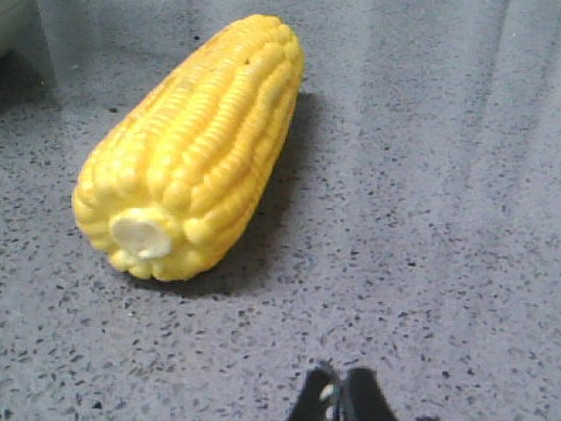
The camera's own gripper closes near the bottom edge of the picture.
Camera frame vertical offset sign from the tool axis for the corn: up
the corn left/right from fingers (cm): 4.3 to the left
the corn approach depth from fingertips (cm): 8.1
